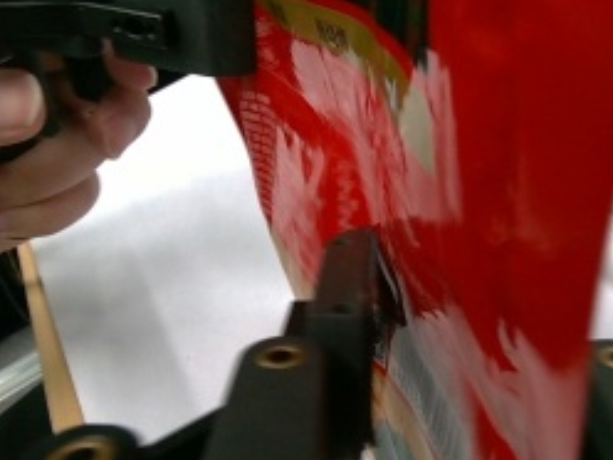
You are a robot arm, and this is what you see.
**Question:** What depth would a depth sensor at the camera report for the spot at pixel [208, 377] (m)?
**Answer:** Depth: 0.220 m.

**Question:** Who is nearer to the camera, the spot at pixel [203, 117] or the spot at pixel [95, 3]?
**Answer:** Looks like the spot at pixel [95, 3].

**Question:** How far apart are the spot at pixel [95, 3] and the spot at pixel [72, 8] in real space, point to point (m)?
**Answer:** About 0.006 m apart.

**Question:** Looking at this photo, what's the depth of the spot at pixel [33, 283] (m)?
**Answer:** I'd say 0.333 m.

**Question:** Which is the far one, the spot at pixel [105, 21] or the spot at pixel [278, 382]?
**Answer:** That's the spot at pixel [105, 21].

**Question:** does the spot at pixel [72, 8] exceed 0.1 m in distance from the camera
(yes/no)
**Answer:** Yes.

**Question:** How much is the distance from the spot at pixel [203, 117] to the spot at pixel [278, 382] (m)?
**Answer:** They're about 0.369 m apart.

